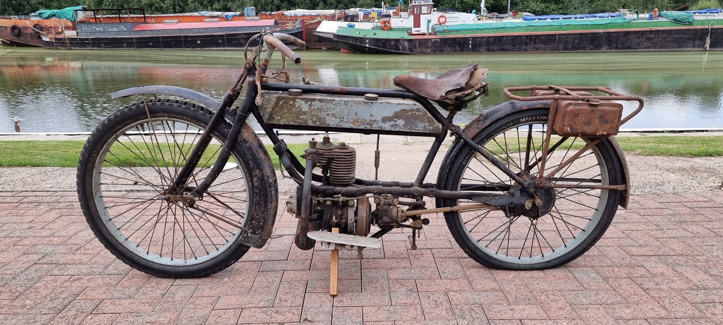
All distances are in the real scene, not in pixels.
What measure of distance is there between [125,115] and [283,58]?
95cm

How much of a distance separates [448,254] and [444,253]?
0.03 meters

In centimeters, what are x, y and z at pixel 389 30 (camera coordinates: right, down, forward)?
(179, -850, 3203)

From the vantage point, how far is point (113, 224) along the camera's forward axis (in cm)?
305

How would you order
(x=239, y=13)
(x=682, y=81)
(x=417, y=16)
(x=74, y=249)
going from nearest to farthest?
1. (x=74, y=249)
2. (x=682, y=81)
3. (x=417, y=16)
4. (x=239, y=13)

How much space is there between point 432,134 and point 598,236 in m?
1.25

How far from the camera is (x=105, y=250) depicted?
3.34 metres

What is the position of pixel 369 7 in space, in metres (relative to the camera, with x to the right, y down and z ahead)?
(0.88, -16.28, 52.12)

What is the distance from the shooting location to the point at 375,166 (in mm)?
2845

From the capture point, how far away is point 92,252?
331 centimetres

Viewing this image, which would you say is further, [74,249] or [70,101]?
[70,101]

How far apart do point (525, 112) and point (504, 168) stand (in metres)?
0.34

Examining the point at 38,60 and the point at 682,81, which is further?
the point at 38,60

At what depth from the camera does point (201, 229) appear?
12.0ft

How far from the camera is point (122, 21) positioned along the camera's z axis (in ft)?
121

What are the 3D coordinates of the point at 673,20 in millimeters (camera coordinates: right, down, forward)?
(20038, -9116, 31620)

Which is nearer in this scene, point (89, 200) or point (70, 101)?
point (89, 200)

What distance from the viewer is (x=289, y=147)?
6.38 metres

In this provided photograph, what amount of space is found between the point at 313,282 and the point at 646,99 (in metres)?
13.6

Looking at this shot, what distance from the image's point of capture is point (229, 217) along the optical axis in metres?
4.03

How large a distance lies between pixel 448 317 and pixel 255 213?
1210mm

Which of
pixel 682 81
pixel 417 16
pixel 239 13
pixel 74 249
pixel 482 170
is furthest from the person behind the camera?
pixel 239 13

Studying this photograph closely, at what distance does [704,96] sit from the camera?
45.1 feet
